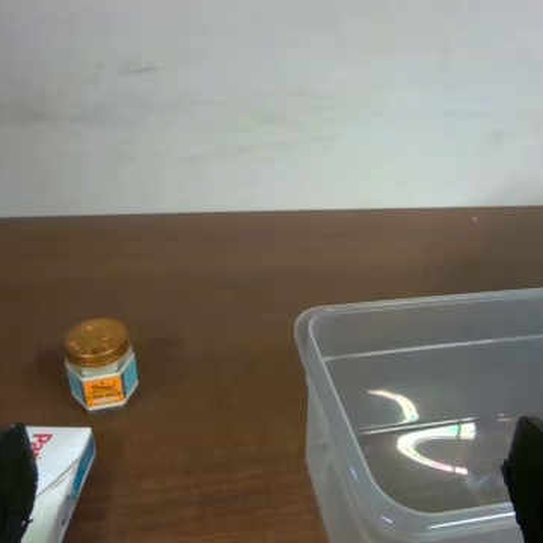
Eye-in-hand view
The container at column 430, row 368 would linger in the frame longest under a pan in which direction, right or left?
Right.

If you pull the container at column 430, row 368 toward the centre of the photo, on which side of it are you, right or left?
Left.

